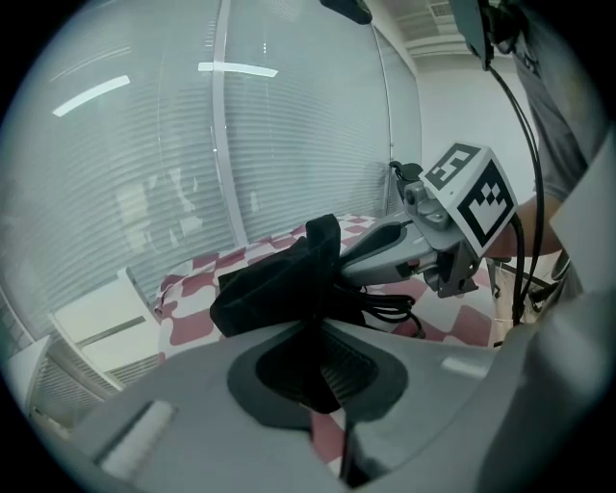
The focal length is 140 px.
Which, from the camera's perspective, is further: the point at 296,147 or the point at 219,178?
the point at 296,147

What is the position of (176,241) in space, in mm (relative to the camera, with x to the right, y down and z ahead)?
(-385, -19, 332)

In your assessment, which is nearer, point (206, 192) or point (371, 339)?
point (371, 339)

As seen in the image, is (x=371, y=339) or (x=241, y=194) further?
(x=241, y=194)

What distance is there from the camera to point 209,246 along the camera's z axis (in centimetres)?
40.0

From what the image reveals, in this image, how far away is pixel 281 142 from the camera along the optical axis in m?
0.437

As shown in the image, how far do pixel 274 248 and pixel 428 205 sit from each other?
15.15 inches

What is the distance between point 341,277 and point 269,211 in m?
0.413

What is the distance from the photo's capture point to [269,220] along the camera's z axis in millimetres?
509

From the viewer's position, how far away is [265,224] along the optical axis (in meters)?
0.502

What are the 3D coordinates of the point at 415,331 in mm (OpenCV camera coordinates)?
(143, 115, 157)

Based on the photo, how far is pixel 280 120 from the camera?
0.403 m

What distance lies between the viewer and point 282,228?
1.812ft

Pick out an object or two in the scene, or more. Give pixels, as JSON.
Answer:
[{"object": "cloth bag", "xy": [273, 284]}]

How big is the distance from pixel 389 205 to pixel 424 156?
1.192 metres

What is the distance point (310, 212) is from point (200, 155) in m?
0.444

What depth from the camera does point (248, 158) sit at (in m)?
0.394

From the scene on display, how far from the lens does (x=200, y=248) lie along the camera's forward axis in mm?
384
